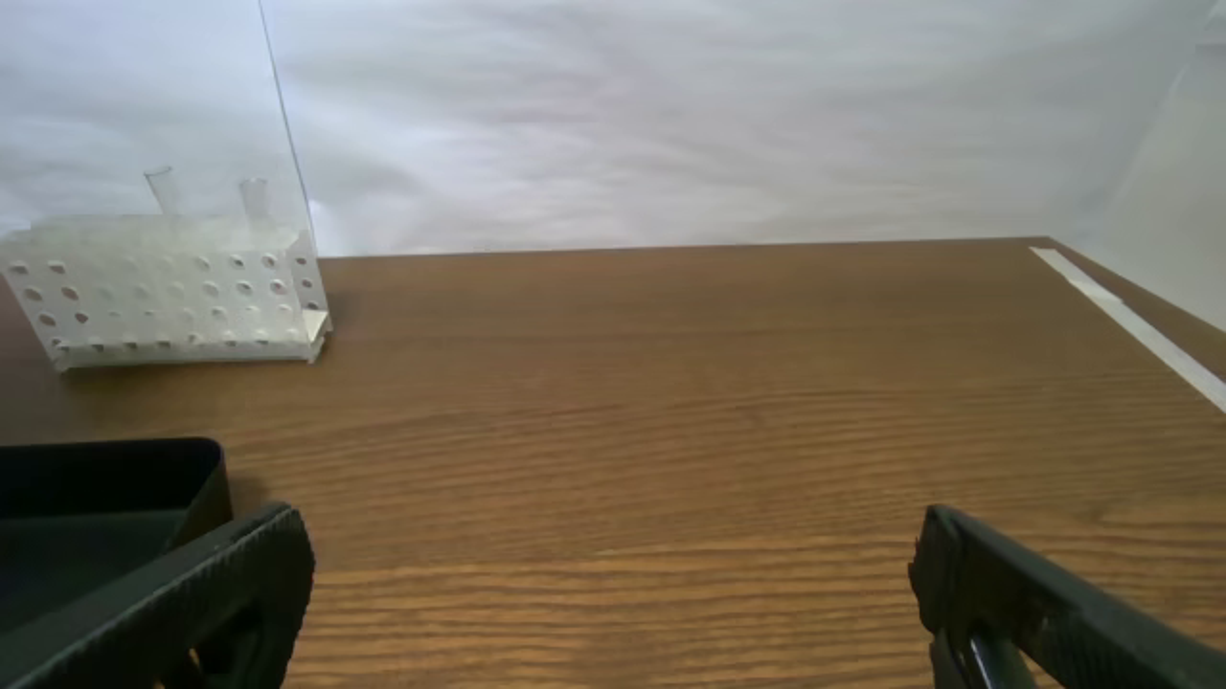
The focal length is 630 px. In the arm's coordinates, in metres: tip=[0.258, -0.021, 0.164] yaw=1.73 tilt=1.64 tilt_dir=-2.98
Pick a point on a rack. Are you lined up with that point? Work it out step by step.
Rack: pixel (175, 293)
Where the gripper would land, going straight down: below the image
Offset right in the image ≈ -0.317 m
Offset up in the image ≈ 0.294 m
Image right, in the arm's axes = (cos(yaw), sin(yaw)) = (cos(1.73), sin(1.73)) = (-0.159, 0.987)
Image up, in the arm's axes = (-sin(yaw), cos(yaw)) = (-0.987, -0.159)
Move = offset right × image right + offset up × image up = -0.317 × (-0.159, 0.987) + 0.294 × (-0.987, -0.159) = (-0.240, -0.360) m
Goal = tip + move = (0.258, -0.021) + (-0.240, -0.360) = (0.018, -0.381) m
Distance to move = √((-0.240)² + (-0.360)²) = 0.433 m
Lined up (within 0.02 m)? 0.433 ≥ 0.02, so no
